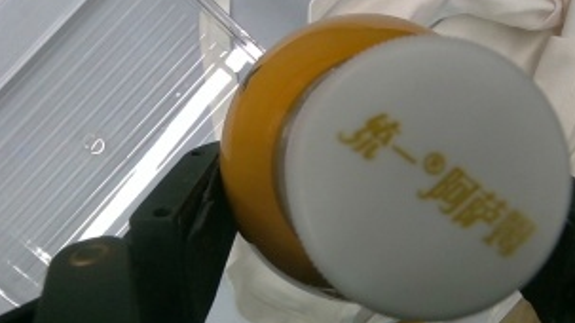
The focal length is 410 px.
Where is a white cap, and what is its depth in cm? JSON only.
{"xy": [426, 170], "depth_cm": 5.4}
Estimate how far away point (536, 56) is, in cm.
33.1
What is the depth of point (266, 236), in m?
0.081
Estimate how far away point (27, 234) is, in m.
0.302
